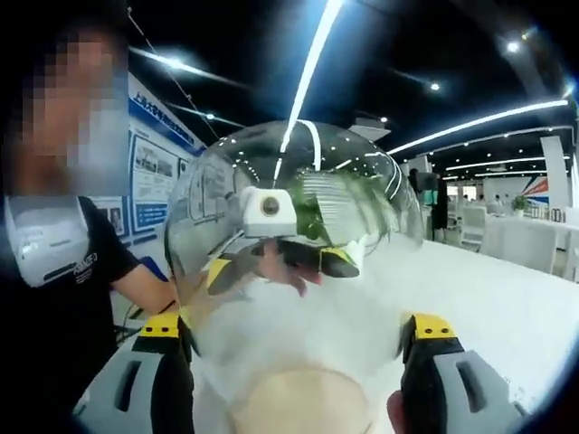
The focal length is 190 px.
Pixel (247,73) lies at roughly 2.01m from the camera.
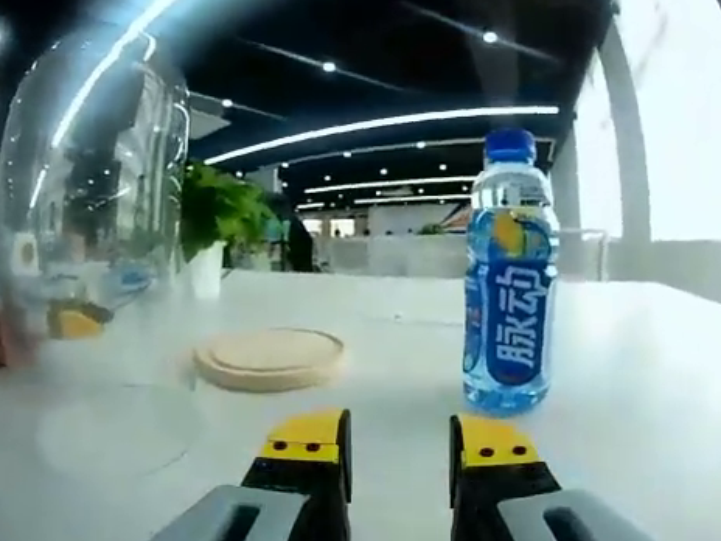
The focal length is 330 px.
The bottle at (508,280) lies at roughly 0.20m from the camera.
